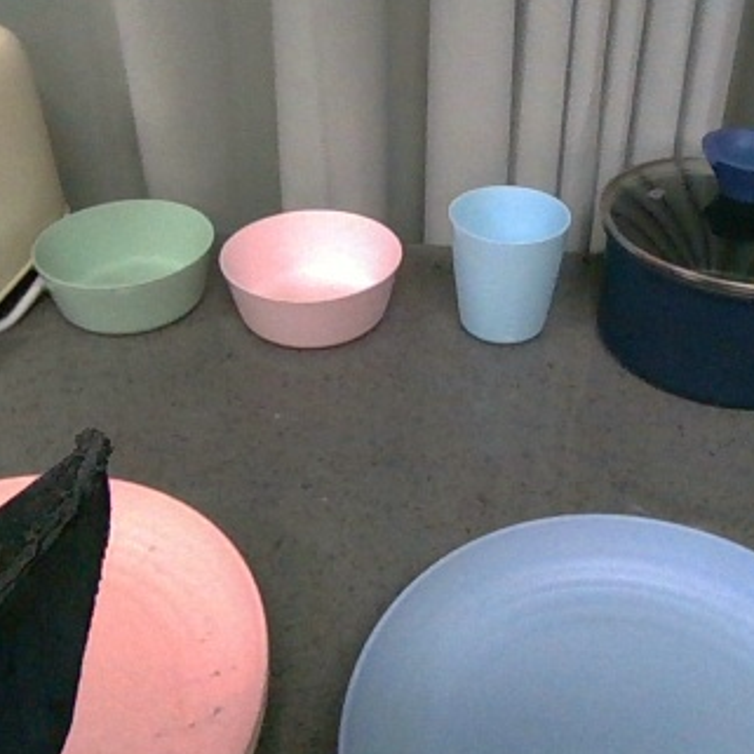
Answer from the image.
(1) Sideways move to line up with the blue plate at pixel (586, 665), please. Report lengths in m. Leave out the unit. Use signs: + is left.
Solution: -0.064
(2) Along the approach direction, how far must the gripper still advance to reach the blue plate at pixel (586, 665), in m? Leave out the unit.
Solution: 0.177
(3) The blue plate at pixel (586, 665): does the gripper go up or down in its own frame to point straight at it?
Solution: down
